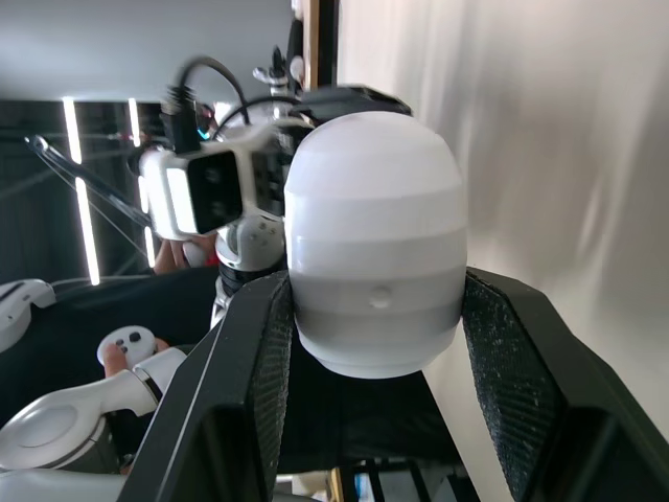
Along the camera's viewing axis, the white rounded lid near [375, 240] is 3.3 in out.
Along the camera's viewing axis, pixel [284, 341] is 3.3 in out.
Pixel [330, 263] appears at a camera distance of 3.4 in.
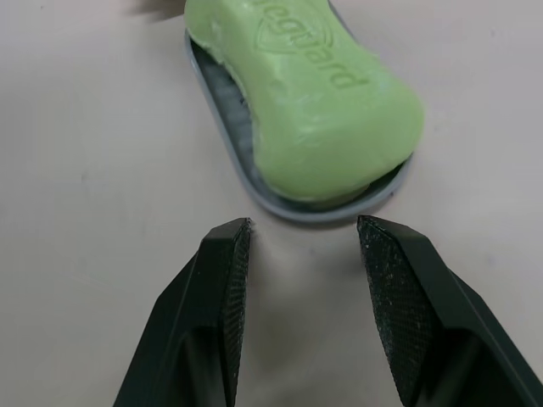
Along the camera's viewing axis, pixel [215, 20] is 4.3 in out.
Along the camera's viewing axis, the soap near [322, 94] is 3.3 in out.
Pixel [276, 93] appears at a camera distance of 3.4 in.
